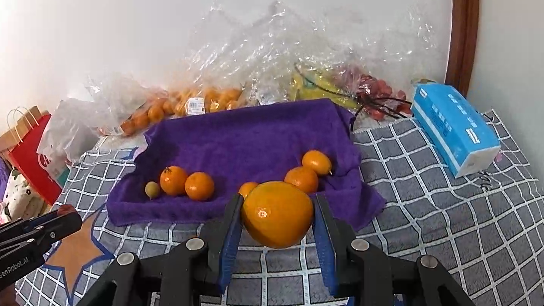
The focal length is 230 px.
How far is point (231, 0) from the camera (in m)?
0.427
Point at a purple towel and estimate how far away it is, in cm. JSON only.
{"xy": [250, 143], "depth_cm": 38.7}
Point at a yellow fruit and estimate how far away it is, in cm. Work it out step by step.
Position in the image: (276, 212)
Endpoints: (248, 195), (305, 233)
Apparent span = √((305 - 248)² + (233 - 195)²) = 69 px
Actual span ≈ 3.2 cm
Distance = focal length × actual span / apparent span = 230 × 3.2 / 69 = 10.7 cm
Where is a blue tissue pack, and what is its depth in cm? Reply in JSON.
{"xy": [468, 145], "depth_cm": 23.1}
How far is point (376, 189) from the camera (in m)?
0.279
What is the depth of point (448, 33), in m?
0.437
